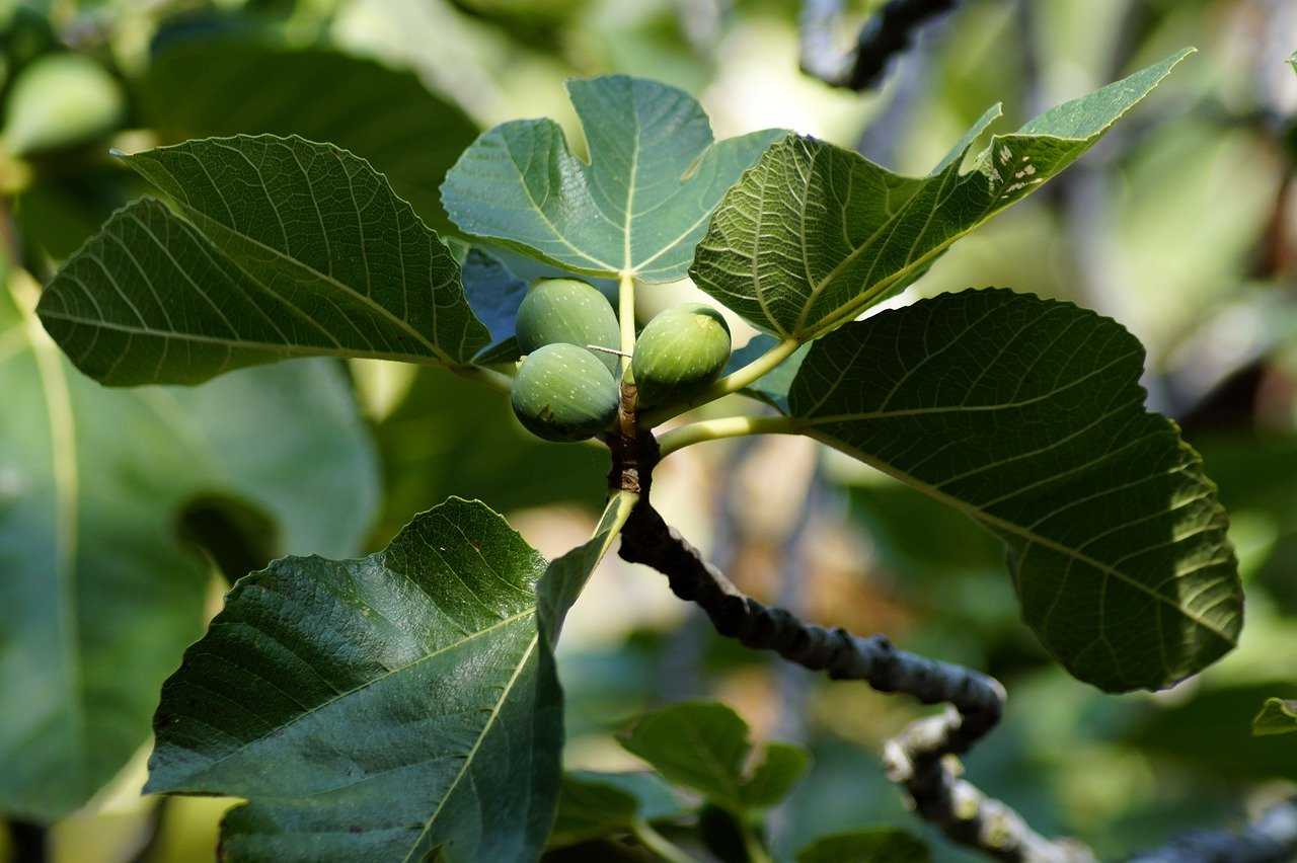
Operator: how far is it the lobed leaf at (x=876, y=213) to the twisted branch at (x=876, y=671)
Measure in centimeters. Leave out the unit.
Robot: 16
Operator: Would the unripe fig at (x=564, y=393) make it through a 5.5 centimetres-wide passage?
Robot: Yes.
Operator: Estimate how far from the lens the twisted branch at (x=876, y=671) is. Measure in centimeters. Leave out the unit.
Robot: 58
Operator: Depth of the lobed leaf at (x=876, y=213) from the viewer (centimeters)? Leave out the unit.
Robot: 48
